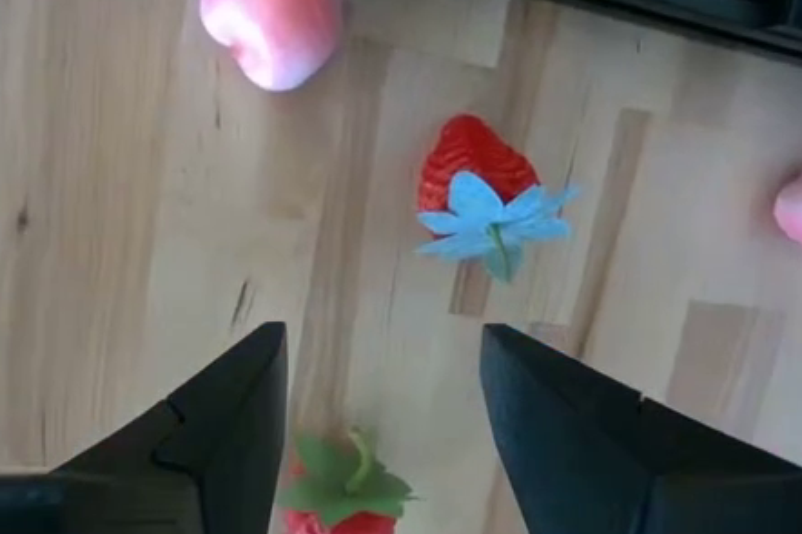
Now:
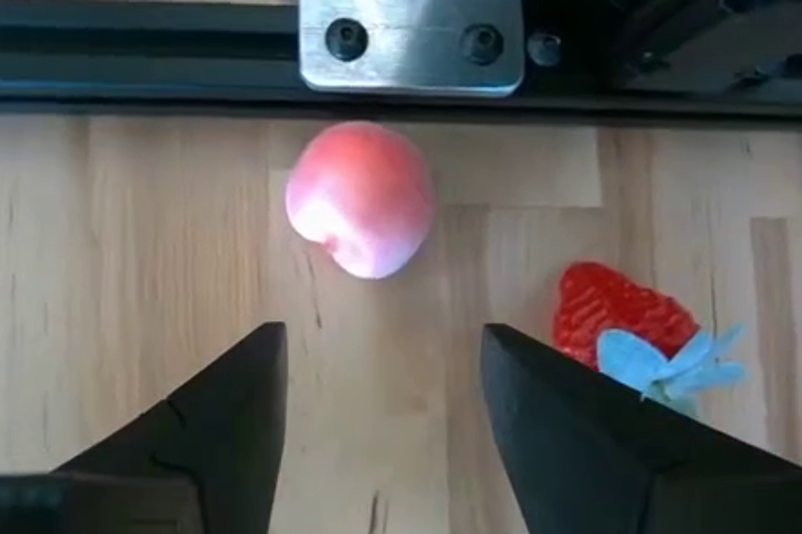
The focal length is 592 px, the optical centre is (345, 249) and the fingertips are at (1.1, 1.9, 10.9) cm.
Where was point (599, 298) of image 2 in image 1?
[467, 146]
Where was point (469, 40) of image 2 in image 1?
out of view
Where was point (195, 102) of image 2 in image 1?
out of view
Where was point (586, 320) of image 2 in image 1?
[451, 163]
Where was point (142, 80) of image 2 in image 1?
out of view
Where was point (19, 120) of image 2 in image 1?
out of view
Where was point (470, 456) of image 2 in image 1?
[333, 264]
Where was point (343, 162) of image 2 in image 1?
out of view
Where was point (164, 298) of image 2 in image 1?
[72, 68]
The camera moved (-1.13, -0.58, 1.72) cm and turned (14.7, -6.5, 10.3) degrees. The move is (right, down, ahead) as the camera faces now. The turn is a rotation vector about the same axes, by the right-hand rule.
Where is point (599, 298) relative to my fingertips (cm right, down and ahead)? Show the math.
In image 1: (467, 146)
Lens distortion: small
Corrected for the turn = (467, 146) rotated by (-14.7, 6.5, -10.3) degrees = (529, 271)
Shift in x = 529 - 599 = -70 px
Pixels from centre = 529 - 345 = 184 px
Depth = (focal length * move right - pixels from centre * move ahead) / shift = (592 * (-1.13) - 184 * 1.72) / (-70) = (-668.96 - 316.48) / (-70) = -985.44 / (-70) = 14.1 cm
Right of the camera = (x - centre x) * depth / focal length = (599 - 345) * 14.1 / 592 = 6.0 cm
Down from the camera = (y - centre y) * depth / focal length = (298 - 249) * 14.1 / 592 = 1.2 cm
Offset = (right, down, depth) - fingertips = (6.0, 1.2, 14.1) - (1.1, 1.9, 10.9) = (4.9, -0.7, 3.2) cm
If I closed now, would that point be between the fingertips? no
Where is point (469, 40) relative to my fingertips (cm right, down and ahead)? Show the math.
In image 1: out of view, so can't triangulate
Depth by eye ~ 13.0 cm
Right of the camera = (x - centre x) * depth / focal length = (469 - 345) * 13.0 / 592 = 2.7 cm
Down from the camera = (y - centre y) * depth / focal length = (40 - 249) * 13.0 / 592 = -4.6 cm
Offset = (right, down, depth) - fingertips = (2.7, -4.6, 13.0) - (1.1, 1.9, 10.9) = (1.6, -6.5, 2.1) cm
If I closed now, would that point be between the fingertips? no
